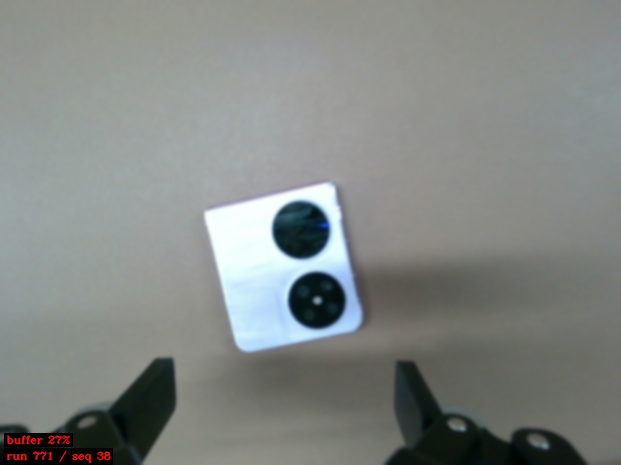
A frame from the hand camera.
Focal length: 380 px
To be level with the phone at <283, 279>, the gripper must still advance 1.9 in.
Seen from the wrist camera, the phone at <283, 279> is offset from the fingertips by 0.2 in to the left.
